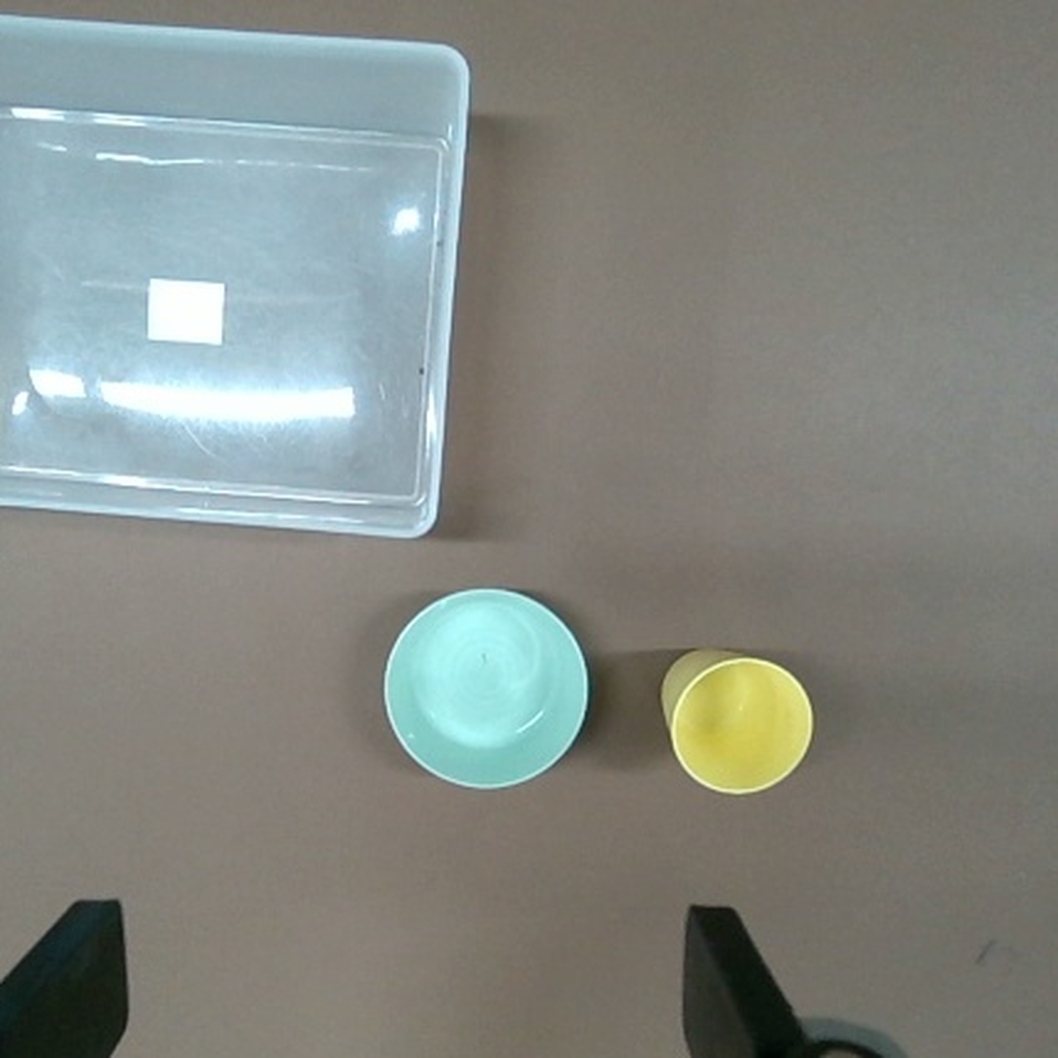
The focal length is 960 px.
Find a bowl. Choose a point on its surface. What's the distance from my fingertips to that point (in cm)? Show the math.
Where the fingertips would meet: at (404, 963), depth ~ 16.4 cm
Bowl: at (487, 686), depth ~ 60.6 cm
Forward = object depth - fingertip depth = 60.6 - 16.4 = 44.2 cm
Right of the fingertips ~ 2.5 cm
Down from the fingertips ~ -0.9 cm
Straight-line distance = sqrt(forward**2 + right**2 + down**2) = sqrt(44.2**2 + 2.5**2 + (-0.9)**2) = 44.3 cm
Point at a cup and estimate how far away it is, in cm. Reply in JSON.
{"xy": [738, 723], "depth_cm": 58.0}
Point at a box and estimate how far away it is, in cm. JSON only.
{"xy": [136, 265], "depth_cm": 57.2}
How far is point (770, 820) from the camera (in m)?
0.618
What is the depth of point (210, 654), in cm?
60.6
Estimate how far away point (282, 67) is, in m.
0.484
